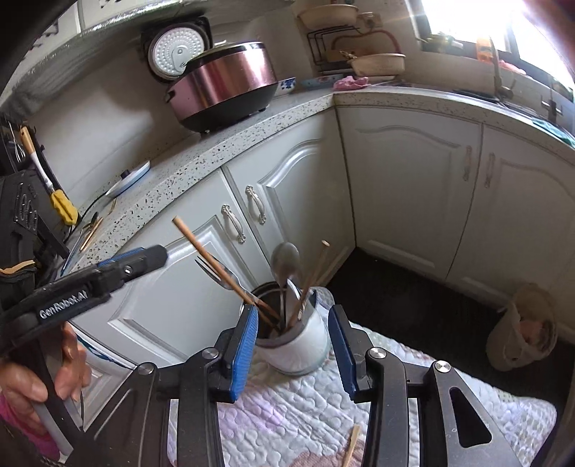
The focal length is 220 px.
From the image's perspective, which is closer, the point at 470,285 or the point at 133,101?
the point at 133,101

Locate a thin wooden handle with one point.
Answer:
(305, 291)

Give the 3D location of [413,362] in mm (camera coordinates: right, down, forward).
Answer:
(178, 155, 255)

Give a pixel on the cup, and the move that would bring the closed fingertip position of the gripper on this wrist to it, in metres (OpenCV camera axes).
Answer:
(306, 345), offset (0.019, 0.071, 0.118)

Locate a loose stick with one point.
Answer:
[352,445]

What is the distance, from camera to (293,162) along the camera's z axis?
549mm

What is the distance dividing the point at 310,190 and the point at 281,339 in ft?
1.658

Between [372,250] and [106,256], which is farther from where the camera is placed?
[372,250]

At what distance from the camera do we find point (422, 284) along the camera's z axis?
0.844 meters

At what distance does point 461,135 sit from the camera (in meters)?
0.378

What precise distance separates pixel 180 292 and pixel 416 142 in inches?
28.41

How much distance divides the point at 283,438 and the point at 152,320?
34.6 centimetres

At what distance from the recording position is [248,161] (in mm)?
447

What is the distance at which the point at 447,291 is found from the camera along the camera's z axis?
776 millimetres

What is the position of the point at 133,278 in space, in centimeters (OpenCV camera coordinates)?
(-11.1, 1.7, 13.0)

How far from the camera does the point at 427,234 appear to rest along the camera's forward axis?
698 mm

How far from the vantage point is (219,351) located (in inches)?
3.15

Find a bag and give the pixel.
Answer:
(521, 327)

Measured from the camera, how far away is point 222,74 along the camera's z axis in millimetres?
362

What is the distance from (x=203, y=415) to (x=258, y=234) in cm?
51.0

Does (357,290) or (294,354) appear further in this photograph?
(357,290)
